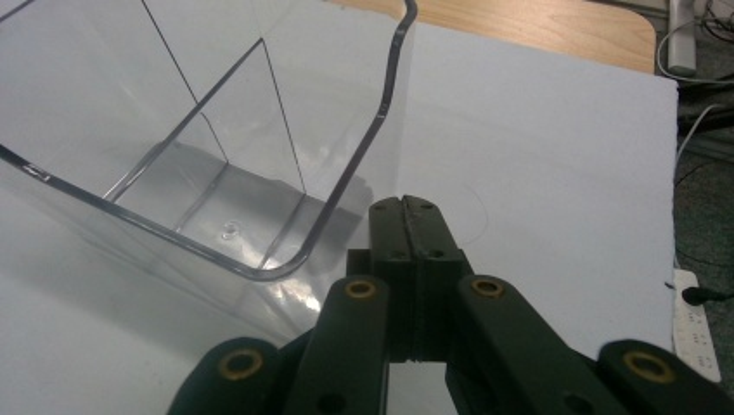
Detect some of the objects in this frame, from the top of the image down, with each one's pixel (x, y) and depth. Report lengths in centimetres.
white power strip: [681, 40], 114.0 cm
white power strip: [693, 343], 71.8 cm

